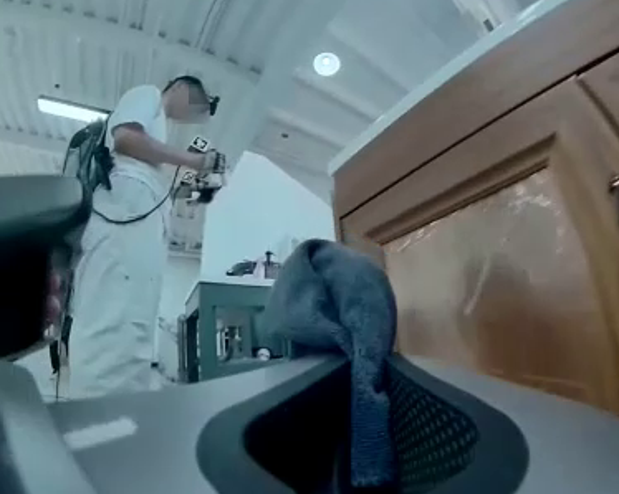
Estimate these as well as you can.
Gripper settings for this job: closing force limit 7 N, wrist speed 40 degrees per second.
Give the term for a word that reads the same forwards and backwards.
A palindrome
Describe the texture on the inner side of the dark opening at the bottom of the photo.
It has a fine, mesh-like grid of small raised or dotted shapes.
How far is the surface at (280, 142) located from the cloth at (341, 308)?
8.203 meters.
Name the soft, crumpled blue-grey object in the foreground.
It is a piece of cloth, probably a towel or rag.
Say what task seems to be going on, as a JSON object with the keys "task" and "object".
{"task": "handling a cloth with the gripper", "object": "blue-grey cloth"}
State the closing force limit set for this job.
The closing force limit is 7 N.
